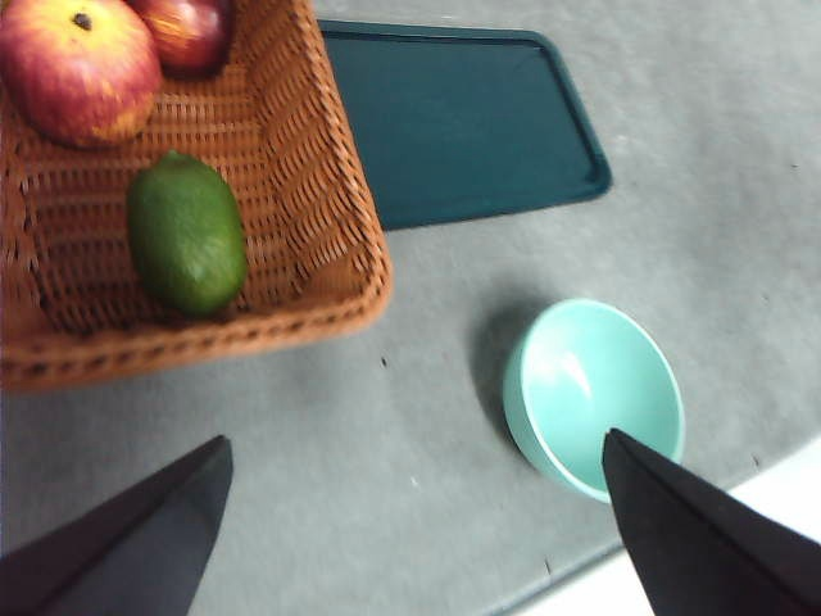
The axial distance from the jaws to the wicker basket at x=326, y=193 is 8.8 in.
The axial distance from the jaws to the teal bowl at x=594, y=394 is 10.3 in.
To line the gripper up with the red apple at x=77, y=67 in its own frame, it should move 6.1 in to the left and 3.2 in up.
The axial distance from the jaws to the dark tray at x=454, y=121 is 14.3 in.
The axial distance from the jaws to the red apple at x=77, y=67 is 7.0 in.
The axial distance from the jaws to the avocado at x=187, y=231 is 6.2 in.
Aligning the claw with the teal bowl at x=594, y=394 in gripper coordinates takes 4.8 in to the right and 5.2 in down.
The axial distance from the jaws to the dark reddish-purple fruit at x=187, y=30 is 9.2 in.
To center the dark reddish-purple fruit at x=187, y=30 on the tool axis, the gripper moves 4.8 in to the left and 4.0 in up.
